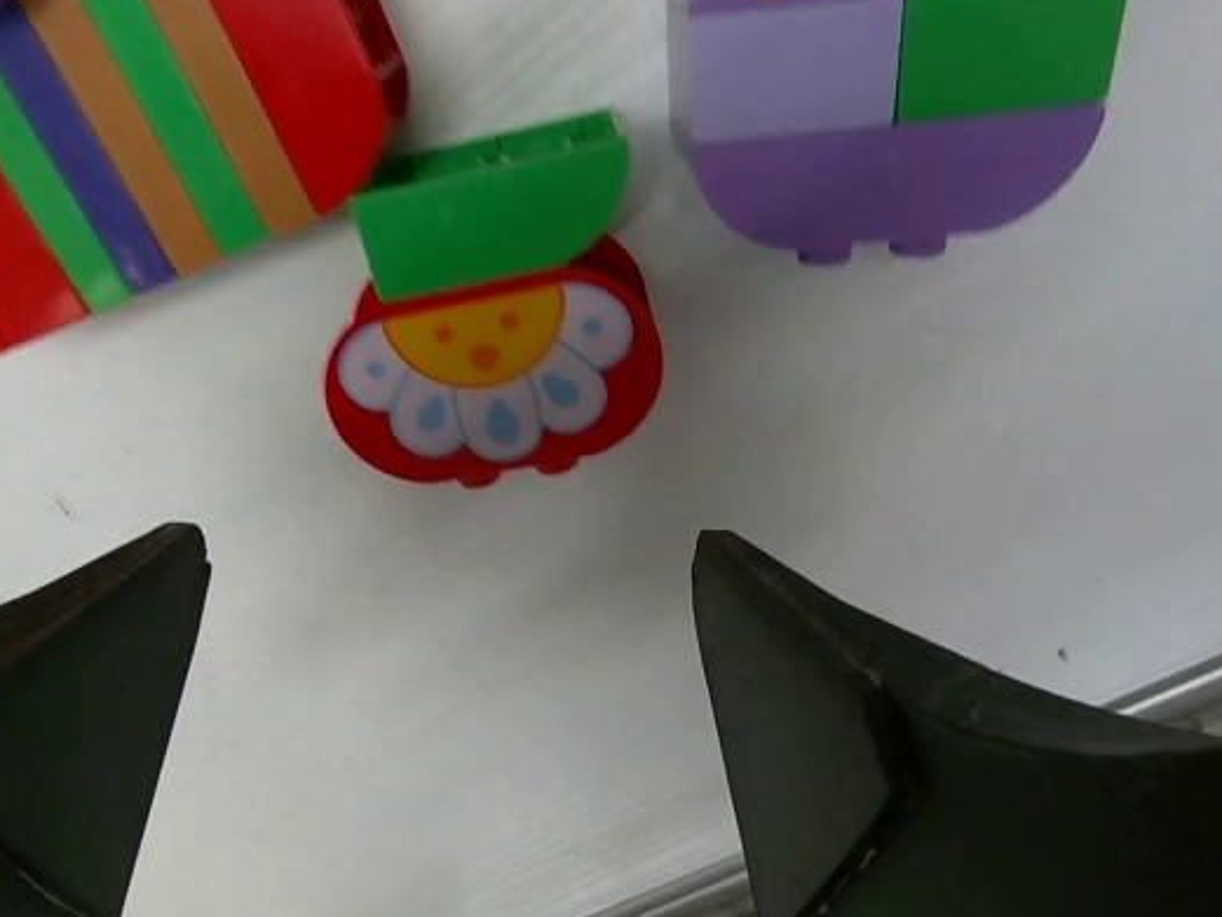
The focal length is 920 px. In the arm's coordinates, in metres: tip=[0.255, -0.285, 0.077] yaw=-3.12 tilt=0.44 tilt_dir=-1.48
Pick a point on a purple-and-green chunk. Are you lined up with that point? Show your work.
Purple-and-green chunk: at (899, 62)
Going straight down, the gripper lands at: (457, 456)
Offset right in the image: about 0.069 m
Offset up in the image: about 0.072 m
Image right, in the arm's axes = (cos(yaw), sin(yaw)) = (cos(-3.12), sin(-3.12)) = (-1.000, -0.022)
Image up, in the arm's axes = (-sin(yaw), cos(yaw)) = (0.022, -1.000)
Move = offset right * image right + offset up * image up = 0.069 * (-1.000, -0.022) + 0.072 * (0.022, -1.000) = (-0.067, -0.074) m
New position = tip + move = (0.255, -0.285) + (-0.067, -0.074) = (0.188, -0.359) m
Distance to move = sqrt((-0.067)^2 + (-0.074)^2) = 0.100 m
Lined up (within 0.02 m)? 0.100 >= 0.02, so no
